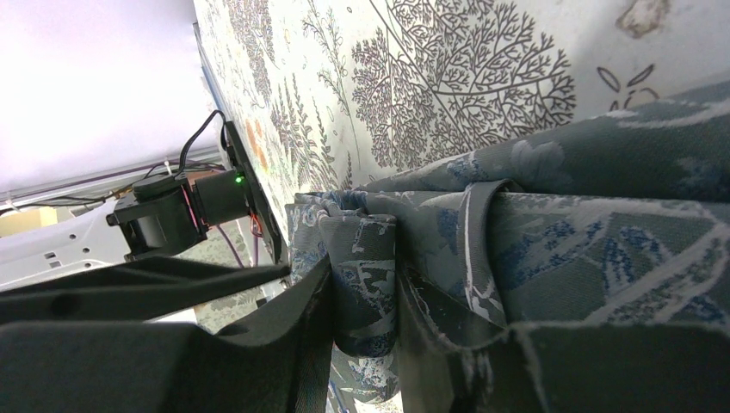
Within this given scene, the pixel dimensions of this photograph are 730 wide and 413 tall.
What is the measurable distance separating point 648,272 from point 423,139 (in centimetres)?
7.5

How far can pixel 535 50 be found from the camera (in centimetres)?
7.4

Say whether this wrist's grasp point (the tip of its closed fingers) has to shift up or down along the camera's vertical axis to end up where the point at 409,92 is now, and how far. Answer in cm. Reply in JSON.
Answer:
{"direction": "up", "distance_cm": 5.5}

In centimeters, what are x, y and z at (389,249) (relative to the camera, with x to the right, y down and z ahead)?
(0.6, 1.2, 11.5)

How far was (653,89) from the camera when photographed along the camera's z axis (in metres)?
0.058

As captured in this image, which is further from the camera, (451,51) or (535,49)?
(451,51)

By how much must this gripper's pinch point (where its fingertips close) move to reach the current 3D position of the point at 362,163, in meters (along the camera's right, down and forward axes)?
(-0.002, -0.039, 0.014)

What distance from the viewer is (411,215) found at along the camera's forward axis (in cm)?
11.2

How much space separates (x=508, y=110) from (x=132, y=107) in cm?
73.5

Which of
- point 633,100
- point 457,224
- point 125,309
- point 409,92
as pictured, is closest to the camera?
point 633,100

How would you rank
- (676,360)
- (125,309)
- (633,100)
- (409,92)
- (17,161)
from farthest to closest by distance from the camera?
(17,161) → (125,309) → (409,92) → (633,100) → (676,360)

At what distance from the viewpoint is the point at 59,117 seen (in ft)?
1.968

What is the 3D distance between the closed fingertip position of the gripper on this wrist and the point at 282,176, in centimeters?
18.9

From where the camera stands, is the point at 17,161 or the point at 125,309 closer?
the point at 125,309

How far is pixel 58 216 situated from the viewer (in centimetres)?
64.4

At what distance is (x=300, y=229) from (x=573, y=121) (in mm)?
112

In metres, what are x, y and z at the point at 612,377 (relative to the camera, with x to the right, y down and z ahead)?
(0.020, 0.014, 0.030)

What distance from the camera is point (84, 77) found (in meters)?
0.569

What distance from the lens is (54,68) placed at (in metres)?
0.541

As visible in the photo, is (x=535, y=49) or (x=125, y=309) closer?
(x=535, y=49)

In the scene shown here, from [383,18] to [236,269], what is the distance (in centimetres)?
11.9

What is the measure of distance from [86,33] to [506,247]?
2.212 feet

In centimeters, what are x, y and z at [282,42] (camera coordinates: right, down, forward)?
(-4.9, -9.6, 21.1)

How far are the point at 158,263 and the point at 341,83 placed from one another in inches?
5.02

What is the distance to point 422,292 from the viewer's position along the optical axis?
0.096m

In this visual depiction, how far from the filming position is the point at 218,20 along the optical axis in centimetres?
37.6

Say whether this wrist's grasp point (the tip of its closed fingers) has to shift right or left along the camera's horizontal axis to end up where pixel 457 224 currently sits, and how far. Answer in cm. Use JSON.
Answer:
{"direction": "right", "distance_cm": 2.3}
